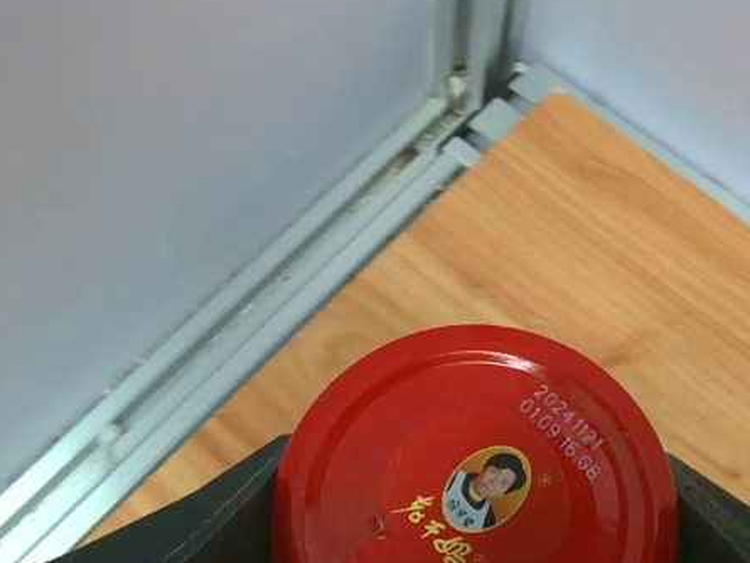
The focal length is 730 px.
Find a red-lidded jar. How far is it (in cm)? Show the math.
Position in the image: (474, 504)
Opposite edges: (273, 531), (676, 531)
Size in the image = 676 - 273 = 403 px
Actual size ≈ 6.3 cm
Depth = focal length · actual size / size in the image = 730 · 6.3 / 403 = 11.4 cm
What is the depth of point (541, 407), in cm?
11.6
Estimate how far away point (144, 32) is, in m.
0.20
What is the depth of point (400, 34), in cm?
30.6
